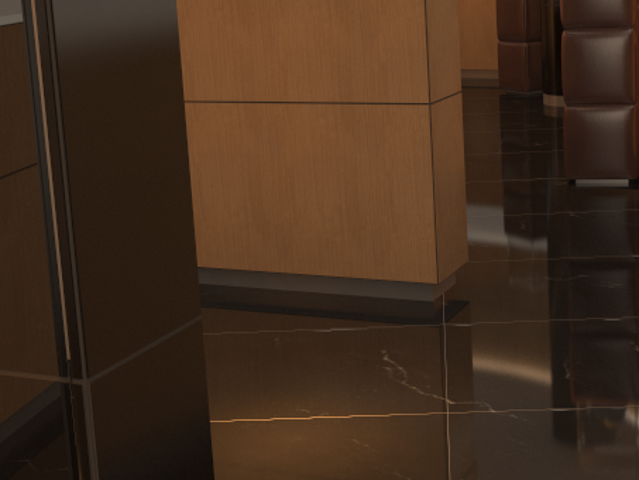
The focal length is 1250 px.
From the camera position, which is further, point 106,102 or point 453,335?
point 453,335

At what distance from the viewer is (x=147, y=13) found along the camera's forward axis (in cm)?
244

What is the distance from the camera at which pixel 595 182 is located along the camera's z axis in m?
8.07

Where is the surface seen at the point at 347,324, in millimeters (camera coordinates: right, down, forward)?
(127, 369, 5580)

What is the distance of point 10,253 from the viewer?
6.98ft

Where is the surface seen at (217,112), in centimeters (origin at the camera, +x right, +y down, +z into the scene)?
(-49, -61, 602)

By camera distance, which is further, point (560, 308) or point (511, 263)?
point (511, 263)

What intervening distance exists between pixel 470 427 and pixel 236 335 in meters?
1.48

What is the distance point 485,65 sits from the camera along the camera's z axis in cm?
1356

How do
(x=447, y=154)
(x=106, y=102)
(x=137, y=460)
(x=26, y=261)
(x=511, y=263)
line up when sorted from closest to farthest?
(x=26, y=261)
(x=106, y=102)
(x=137, y=460)
(x=447, y=154)
(x=511, y=263)

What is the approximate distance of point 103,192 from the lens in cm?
235

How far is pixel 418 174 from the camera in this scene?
18.5ft

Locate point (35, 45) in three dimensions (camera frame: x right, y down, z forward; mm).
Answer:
(-493, -339, 2190)

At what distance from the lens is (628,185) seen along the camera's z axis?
26.0ft

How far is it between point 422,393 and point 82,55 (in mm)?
2736

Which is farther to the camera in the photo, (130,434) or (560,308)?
(560,308)

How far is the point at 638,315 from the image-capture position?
542 centimetres

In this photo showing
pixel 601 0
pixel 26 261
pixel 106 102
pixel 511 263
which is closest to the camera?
pixel 26 261

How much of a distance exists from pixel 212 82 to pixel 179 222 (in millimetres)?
3486

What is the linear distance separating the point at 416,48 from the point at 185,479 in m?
3.20

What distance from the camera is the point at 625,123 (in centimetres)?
786

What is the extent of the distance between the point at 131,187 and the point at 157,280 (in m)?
0.21

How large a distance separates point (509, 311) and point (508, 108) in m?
6.13
